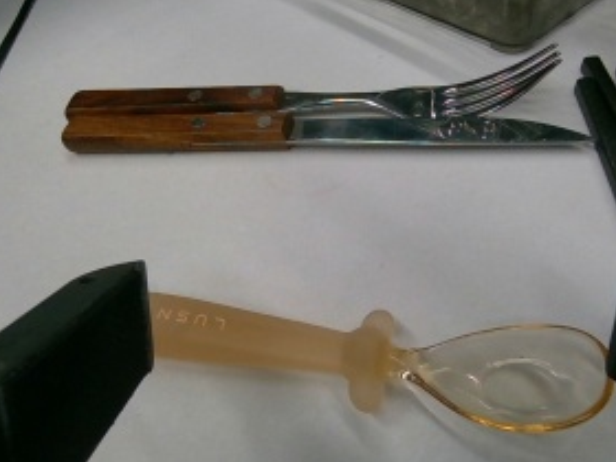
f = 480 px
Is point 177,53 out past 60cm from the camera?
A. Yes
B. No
B.
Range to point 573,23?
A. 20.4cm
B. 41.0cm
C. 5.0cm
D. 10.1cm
A.
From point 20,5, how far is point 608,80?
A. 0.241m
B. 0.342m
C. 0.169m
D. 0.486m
B.
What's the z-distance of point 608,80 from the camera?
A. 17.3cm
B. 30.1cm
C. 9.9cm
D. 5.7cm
A.
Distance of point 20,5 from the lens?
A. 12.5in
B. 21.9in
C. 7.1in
A.
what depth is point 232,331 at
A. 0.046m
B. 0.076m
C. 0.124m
C.
